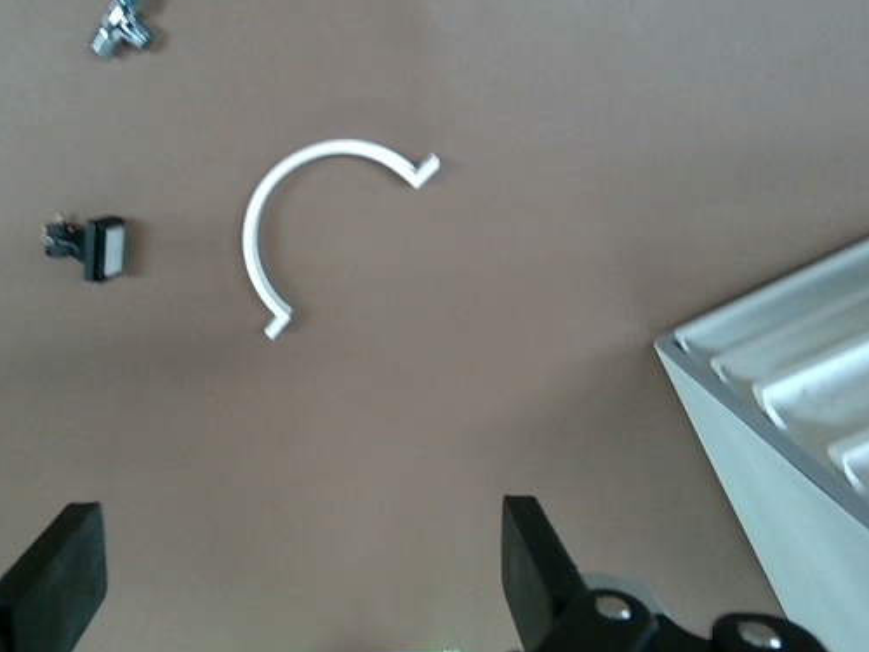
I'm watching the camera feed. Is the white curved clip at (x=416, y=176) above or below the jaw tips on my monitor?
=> Above
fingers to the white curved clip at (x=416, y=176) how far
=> About 15.2 in
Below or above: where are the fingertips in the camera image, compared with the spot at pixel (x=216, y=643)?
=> Above
